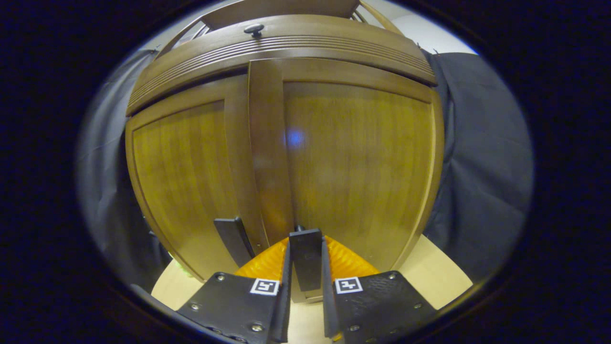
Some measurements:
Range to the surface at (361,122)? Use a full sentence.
In camera coordinates, the surface at (361,122) has a depth of 0.121 m.
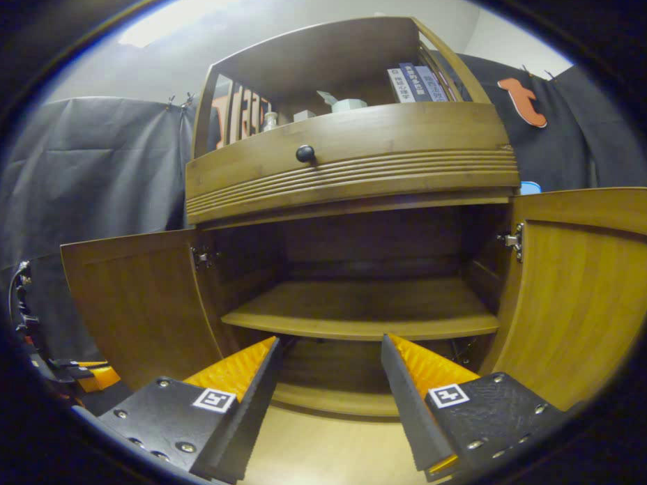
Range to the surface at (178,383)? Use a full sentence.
In camera coordinates, the surface at (178,383) has a depth of 0.066 m.
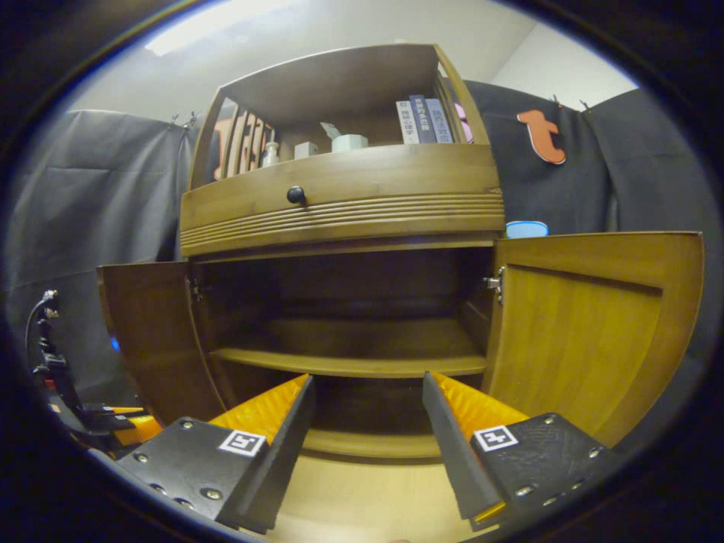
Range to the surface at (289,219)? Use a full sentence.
In camera coordinates, the surface at (289,219) has a depth of 0.321 m.
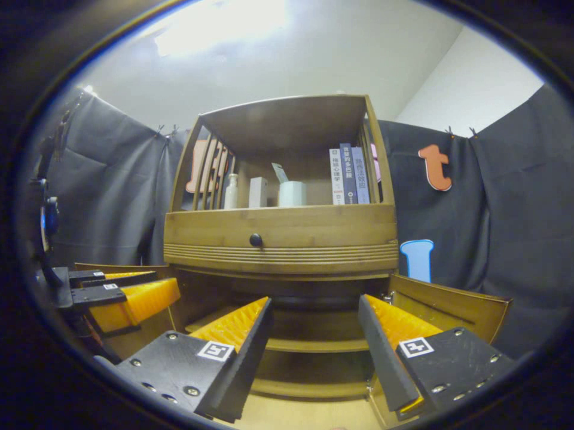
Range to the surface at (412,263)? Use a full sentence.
In camera coordinates, the surface at (412,263) has a depth of 0.687 m.
